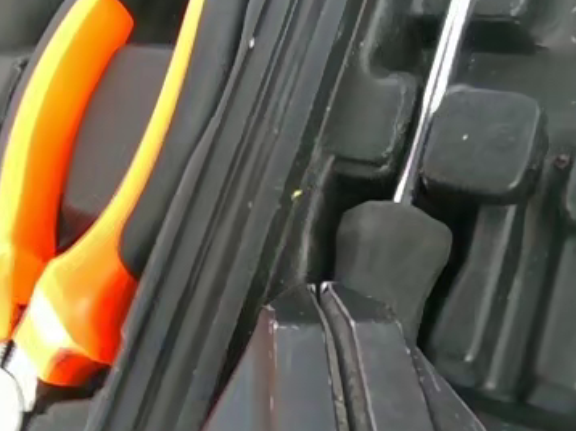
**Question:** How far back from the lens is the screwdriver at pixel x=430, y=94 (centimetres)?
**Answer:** 11.4 centimetres

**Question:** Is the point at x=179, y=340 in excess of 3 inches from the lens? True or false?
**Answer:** true

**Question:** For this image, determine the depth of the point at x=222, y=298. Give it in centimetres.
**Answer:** 9.8 centimetres

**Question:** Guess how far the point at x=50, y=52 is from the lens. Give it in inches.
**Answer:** 4.9 inches

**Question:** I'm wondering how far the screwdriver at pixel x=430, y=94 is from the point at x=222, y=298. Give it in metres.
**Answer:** 0.051 metres

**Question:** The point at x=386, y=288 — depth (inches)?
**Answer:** 3.8 inches

